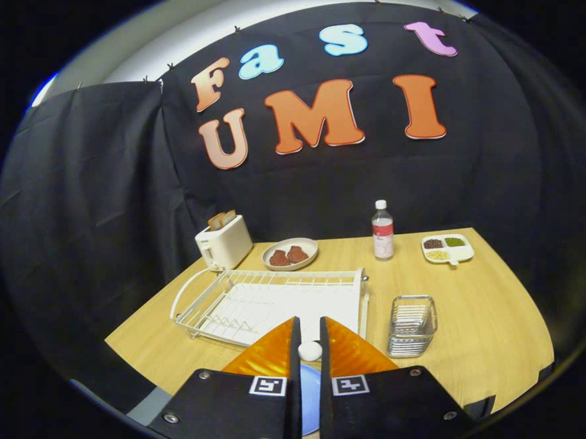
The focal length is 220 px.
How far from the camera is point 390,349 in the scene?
0.25m

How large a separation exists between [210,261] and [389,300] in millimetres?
561

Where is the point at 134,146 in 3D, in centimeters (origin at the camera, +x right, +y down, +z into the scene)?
(-84.3, -44.9, 85.6)

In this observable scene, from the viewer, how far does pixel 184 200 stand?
1.08 meters

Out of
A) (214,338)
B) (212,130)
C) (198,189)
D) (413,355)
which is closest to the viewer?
(413,355)

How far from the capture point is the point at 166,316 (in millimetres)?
502

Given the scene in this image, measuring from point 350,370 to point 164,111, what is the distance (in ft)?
4.72

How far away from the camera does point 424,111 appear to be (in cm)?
55.2

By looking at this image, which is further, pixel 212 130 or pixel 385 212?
pixel 212 130

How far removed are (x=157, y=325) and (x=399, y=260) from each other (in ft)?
2.40

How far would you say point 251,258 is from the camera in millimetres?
776

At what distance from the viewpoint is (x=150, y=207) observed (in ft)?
3.17

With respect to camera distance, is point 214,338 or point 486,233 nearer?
point 214,338

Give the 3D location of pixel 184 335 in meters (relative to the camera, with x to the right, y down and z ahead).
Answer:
(-0.276, 0.319, 0.413)

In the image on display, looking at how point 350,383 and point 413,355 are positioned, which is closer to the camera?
point 350,383

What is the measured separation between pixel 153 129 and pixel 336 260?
1210mm

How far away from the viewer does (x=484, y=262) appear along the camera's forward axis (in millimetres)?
396

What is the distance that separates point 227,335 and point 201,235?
40.7 centimetres

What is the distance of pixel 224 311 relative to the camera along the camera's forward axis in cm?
48.6

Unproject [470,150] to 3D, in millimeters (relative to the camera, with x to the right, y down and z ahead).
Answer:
(610, -293, 530)

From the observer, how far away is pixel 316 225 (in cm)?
87.5

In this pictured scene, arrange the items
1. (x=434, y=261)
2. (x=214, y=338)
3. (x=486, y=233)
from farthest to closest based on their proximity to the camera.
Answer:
(x=486, y=233)
(x=434, y=261)
(x=214, y=338)

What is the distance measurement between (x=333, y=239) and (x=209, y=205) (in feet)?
2.21
